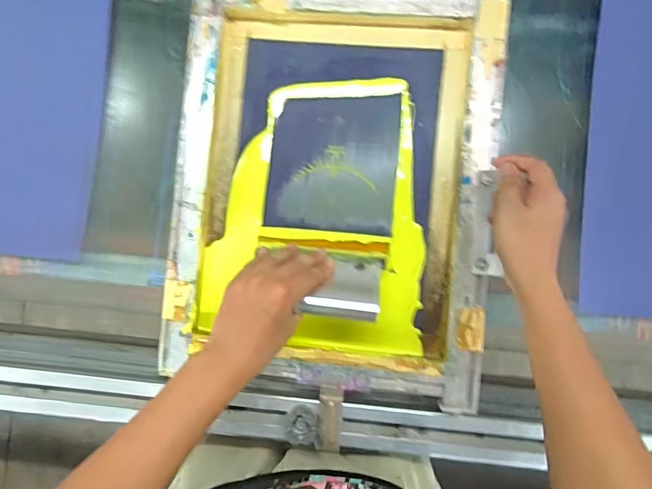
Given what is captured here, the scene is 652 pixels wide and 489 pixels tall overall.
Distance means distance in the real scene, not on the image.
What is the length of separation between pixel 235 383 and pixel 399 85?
391 mm

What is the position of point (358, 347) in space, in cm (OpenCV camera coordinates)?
(3.9, 12.5, 55.4)

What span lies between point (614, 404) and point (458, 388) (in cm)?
17.3

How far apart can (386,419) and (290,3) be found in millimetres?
524

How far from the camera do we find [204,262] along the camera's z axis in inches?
22.30

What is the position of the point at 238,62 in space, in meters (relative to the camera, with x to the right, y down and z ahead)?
(-0.112, -0.232, 0.573)

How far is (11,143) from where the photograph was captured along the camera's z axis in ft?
2.482

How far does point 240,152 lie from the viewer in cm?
57.3

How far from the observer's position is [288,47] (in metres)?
0.561

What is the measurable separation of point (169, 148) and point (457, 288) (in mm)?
398

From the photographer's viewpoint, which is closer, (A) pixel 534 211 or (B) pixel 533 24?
(A) pixel 534 211

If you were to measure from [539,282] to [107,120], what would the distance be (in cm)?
53.6

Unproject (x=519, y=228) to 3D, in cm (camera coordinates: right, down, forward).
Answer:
(18.9, -1.6, 44.8)

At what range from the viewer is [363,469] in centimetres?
56.0

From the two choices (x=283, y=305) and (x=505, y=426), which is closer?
(x=283, y=305)

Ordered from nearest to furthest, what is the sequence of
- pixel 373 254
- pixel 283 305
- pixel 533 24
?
pixel 283 305 < pixel 373 254 < pixel 533 24

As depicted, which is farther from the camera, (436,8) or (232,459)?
(232,459)

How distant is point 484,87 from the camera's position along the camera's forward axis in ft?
1.734

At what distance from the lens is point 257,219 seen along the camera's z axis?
1.850 ft

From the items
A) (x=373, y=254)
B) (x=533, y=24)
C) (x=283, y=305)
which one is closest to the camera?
(x=283, y=305)

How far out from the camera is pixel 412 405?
0.569 m

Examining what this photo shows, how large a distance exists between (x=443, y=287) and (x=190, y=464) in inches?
16.14

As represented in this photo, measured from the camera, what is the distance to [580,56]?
0.581 metres
